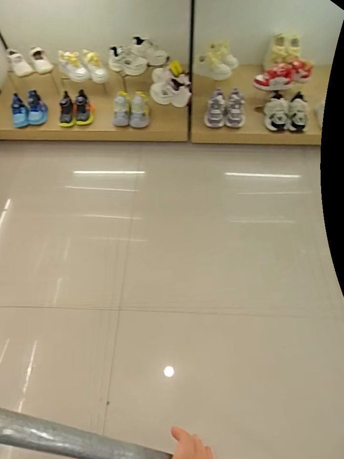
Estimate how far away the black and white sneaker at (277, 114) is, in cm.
132.8
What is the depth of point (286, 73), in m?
1.30
